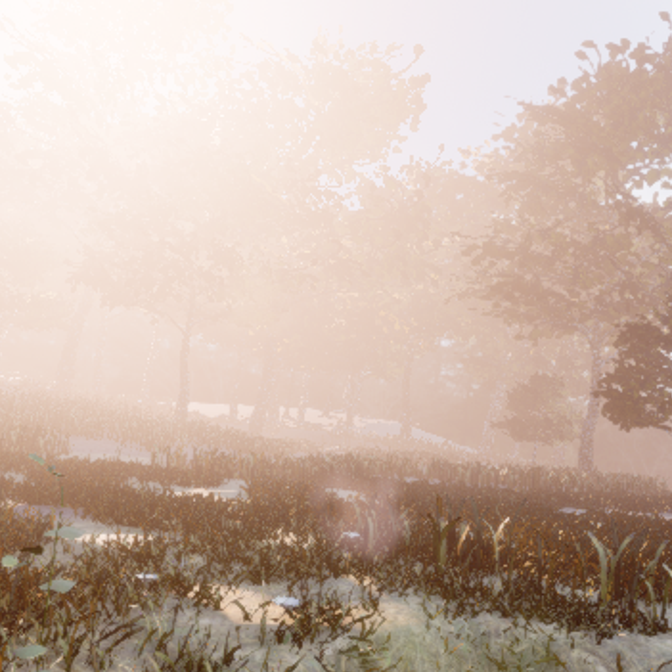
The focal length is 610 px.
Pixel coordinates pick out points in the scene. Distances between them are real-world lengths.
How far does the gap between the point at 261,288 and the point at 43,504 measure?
3690cm

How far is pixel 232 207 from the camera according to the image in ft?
154

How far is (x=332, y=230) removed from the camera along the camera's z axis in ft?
170

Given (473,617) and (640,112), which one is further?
(640,112)

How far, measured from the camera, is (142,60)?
53270 mm

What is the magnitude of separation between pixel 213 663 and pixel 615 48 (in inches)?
1628

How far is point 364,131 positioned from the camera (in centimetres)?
5883

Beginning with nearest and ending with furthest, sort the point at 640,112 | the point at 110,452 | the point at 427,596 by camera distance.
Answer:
the point at 427,596, the point at 110,452, the point at 640,112

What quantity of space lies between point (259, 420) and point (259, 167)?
21.8 meters

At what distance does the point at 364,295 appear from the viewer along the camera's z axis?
61.9 meters

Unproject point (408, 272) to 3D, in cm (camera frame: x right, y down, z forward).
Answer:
(608, -522, 5405)

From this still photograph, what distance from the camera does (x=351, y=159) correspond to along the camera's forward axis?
58.5 m

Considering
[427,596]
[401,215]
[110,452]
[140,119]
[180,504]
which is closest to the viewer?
[427,596]

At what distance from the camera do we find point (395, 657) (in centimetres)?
609

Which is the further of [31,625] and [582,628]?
[582,628]

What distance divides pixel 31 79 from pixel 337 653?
46.2m

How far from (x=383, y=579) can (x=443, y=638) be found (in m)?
1.73

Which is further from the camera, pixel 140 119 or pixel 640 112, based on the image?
pixel 140 119

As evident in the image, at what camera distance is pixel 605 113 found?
42.1 meters

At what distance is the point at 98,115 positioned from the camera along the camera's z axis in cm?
4676

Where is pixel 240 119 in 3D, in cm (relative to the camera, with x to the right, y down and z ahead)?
(-801, -1742, 5157)

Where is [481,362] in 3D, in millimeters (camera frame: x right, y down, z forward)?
(14510, 2960, 63009)

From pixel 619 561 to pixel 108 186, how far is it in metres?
45.1
